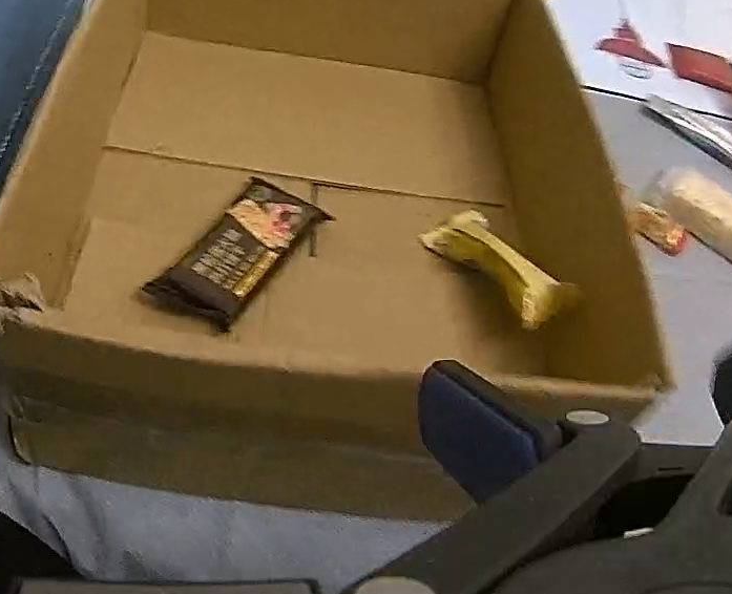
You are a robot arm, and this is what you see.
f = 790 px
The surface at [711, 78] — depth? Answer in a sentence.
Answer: The range from the camera to the surface at [711, 78] is 27.2 inches.
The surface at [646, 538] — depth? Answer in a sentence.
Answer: The range from the camera to the surface at [646, 538] is 3.0 inches.
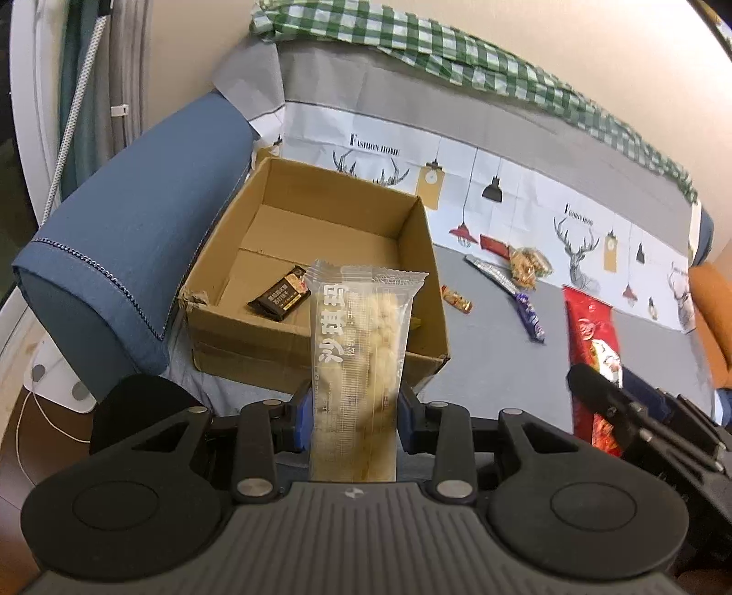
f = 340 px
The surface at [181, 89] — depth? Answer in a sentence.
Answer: The range from the camera to the surface at [181, 89] is 31.2 inches.
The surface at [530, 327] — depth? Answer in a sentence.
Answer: The range from the camera to the surface at [530, 327] is 23.3 inches.
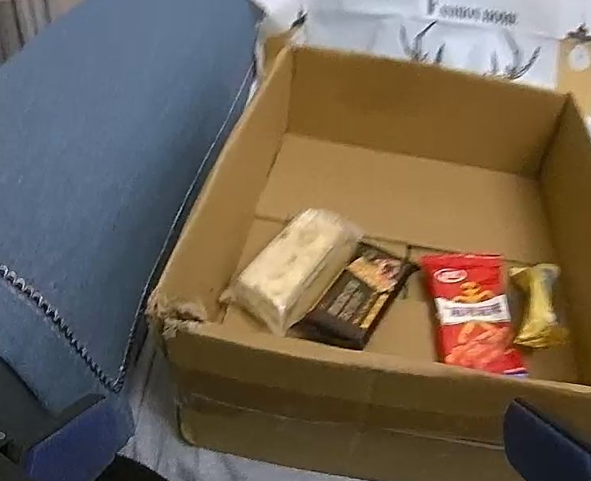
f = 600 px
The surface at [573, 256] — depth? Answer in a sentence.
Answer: The range from the camera to the surface at [573, 256] is 17.3 inches.
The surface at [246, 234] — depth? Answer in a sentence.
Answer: The range from the camera to the surface at [246, 234] is 19.1 inches.
